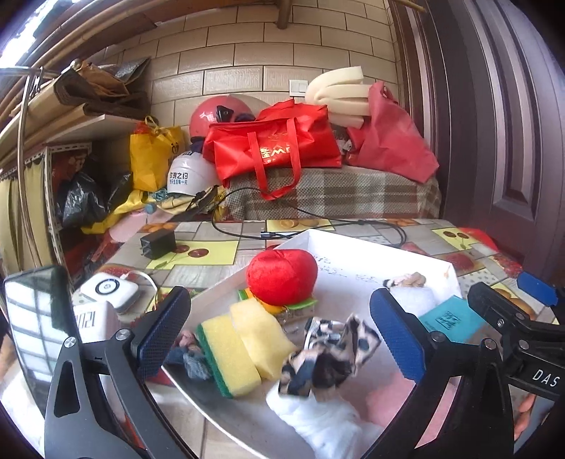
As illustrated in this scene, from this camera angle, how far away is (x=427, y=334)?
0.063 metres

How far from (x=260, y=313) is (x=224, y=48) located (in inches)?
42.64

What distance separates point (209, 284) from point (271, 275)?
14.6cm

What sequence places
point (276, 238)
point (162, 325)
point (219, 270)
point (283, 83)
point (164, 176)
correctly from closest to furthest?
point (162, 325) < point (219, 270) < point (276, 238) < point (164, 176) < point (283, 83)

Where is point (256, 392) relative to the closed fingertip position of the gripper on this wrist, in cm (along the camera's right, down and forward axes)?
(-1.8, 9.2, 0.6)

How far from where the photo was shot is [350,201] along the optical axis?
632mm

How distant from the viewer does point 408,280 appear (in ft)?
0.715

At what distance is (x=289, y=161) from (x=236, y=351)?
0.515m

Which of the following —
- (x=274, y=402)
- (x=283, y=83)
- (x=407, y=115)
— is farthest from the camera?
(x=283, y=83)

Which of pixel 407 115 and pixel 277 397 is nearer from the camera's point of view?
pixel 277 397

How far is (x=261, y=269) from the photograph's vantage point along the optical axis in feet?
0.617

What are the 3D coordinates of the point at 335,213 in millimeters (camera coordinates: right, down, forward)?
(168, -56, 645)

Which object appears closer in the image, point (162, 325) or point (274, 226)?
point (162, 325)

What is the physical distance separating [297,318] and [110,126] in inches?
32.55

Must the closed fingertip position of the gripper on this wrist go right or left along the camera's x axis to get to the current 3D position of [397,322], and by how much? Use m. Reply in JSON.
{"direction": "right", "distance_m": 0.049}

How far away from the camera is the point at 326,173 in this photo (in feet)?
2.002

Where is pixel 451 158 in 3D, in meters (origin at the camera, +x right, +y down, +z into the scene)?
(0.608, -0.261, 0.564)

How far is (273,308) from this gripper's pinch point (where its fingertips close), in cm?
7.1

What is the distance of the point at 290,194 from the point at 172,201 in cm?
39.7

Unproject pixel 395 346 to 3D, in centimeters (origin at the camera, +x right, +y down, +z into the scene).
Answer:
(4.9, 4.9, 7.4)

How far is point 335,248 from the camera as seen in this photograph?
1.114ft

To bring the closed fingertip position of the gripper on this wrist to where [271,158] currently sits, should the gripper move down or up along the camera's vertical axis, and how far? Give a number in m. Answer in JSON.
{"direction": "up", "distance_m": 0.231}

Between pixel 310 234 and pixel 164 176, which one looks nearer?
pixel 310 234

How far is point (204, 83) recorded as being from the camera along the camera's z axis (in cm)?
76.7

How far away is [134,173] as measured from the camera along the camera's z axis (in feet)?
2.117

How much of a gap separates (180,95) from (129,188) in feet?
1.591

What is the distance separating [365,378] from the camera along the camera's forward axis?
144mm
